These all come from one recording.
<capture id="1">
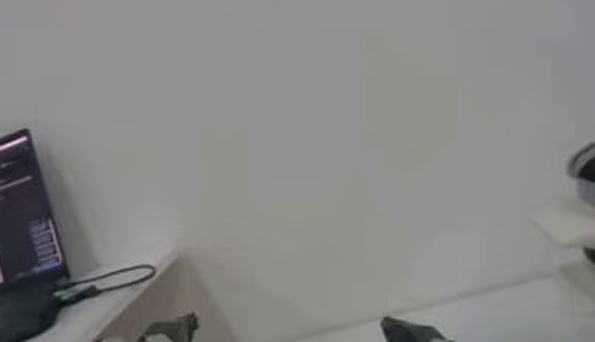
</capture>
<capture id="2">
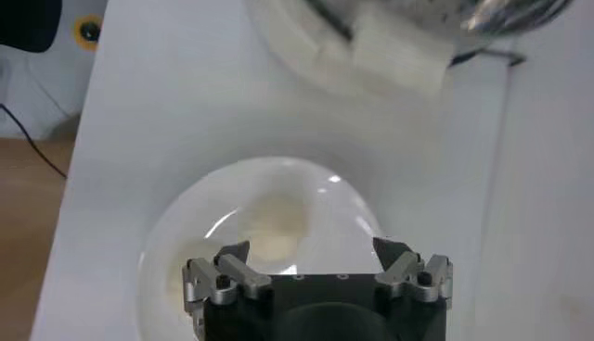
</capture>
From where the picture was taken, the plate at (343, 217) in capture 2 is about 41 cm away.
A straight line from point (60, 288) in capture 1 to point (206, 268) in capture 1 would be 22 cm long.
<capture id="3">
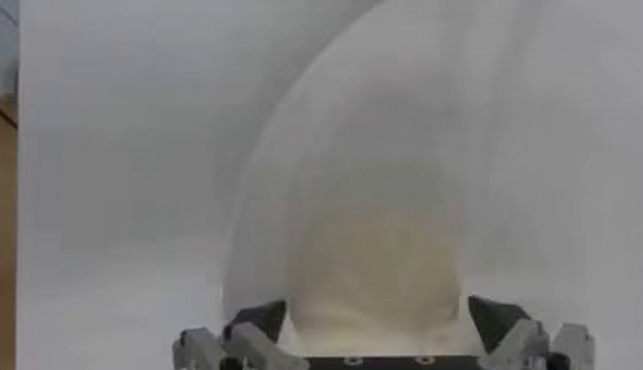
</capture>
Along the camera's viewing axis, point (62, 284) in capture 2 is 33 cm out.
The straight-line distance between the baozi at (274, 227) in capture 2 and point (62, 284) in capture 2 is 24 cm.
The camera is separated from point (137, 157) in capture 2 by 35 cm.
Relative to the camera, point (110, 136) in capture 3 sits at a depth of 23 cm.
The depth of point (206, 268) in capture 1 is 77 cm.
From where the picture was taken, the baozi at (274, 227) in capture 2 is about 39 cm away.
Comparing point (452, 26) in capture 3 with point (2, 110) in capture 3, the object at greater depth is point (2, 110) in capture 3.
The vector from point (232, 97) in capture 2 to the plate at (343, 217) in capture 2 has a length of 21 cm.
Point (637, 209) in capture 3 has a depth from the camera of 26 cm.
